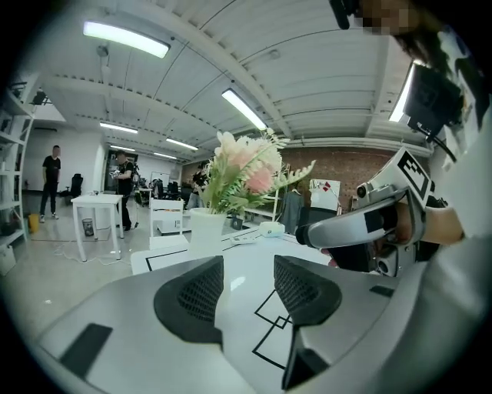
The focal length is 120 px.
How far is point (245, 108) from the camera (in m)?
1.721
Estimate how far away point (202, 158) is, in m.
5.188
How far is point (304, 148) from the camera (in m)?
2.848
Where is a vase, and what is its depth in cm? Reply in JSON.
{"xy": [207, 225], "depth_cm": 15.2}
